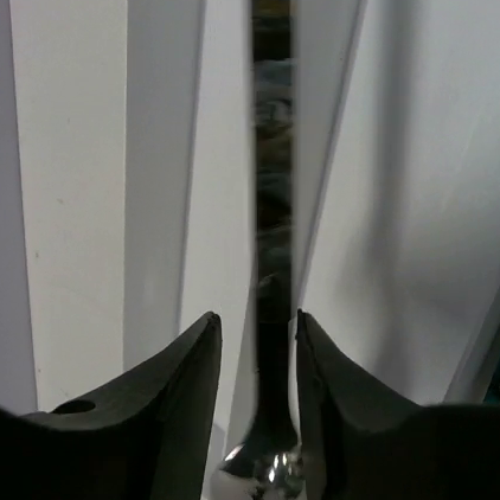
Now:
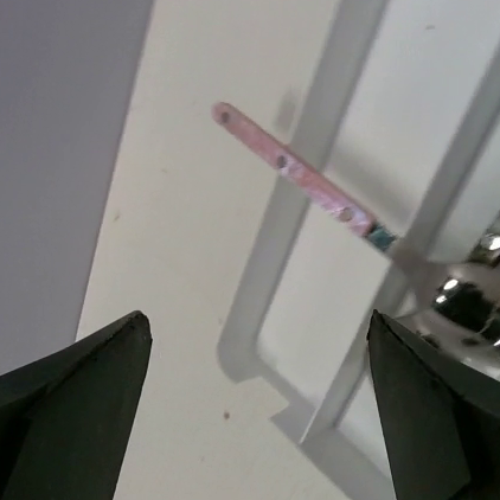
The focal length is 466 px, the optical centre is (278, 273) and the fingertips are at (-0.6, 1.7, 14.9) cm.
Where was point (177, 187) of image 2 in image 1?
[76, 219]
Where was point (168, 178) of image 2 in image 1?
[66, 210]
